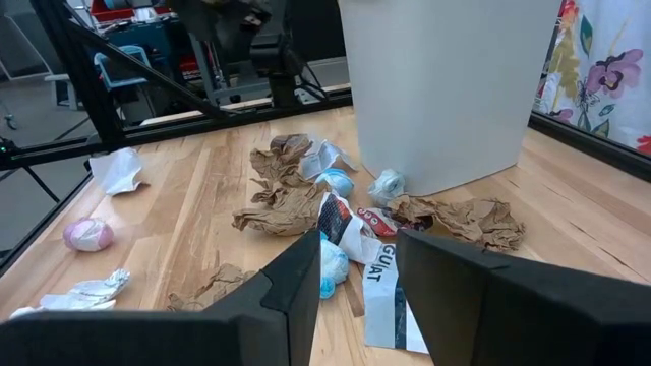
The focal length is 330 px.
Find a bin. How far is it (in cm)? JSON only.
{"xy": [448, 93], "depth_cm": 32.8}
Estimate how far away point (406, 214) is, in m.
0.32
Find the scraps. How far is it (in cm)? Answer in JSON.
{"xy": [336, 218], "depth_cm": 32.8}
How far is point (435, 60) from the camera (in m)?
0.30
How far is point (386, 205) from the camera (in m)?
0.37
